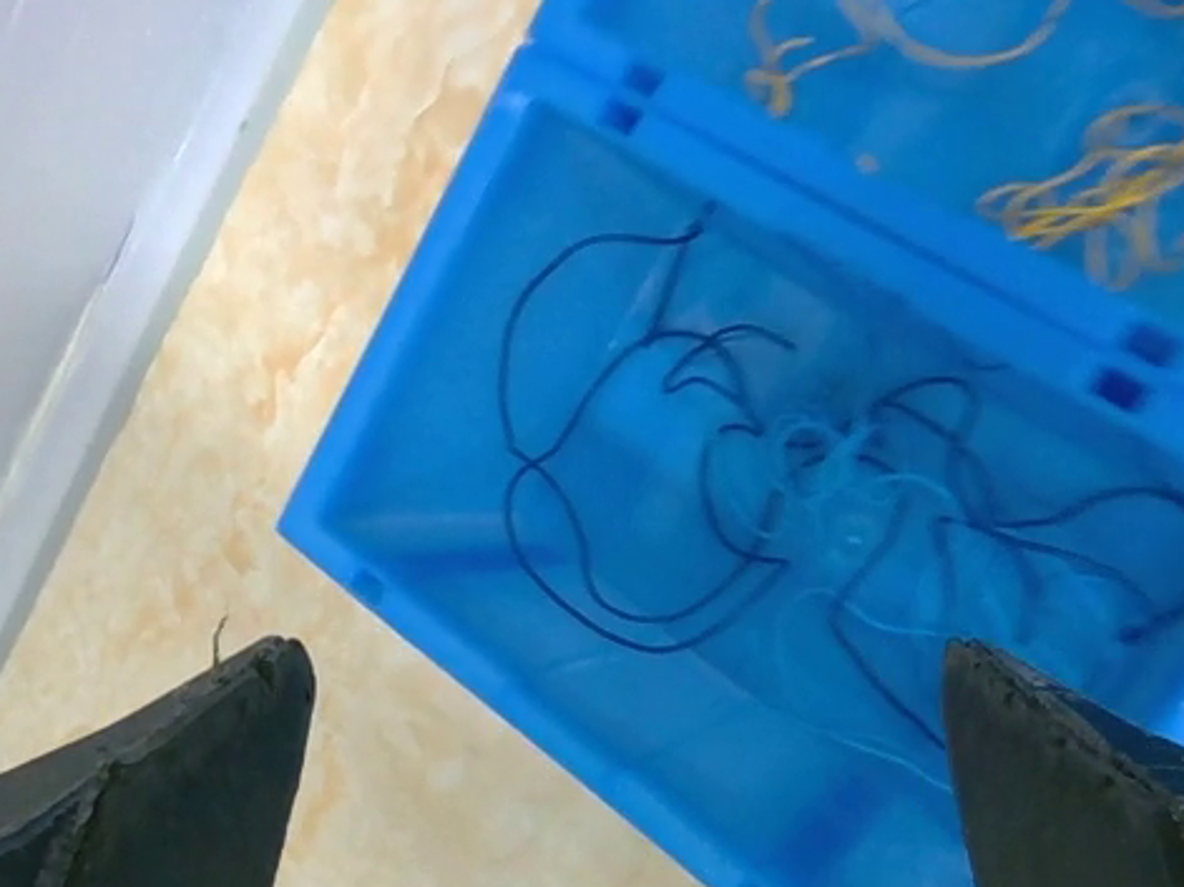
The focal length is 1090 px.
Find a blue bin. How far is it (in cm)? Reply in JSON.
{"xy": [725, 458], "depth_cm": 37.1}
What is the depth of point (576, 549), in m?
0.39
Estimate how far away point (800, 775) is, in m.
0.32
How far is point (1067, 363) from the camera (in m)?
0.23
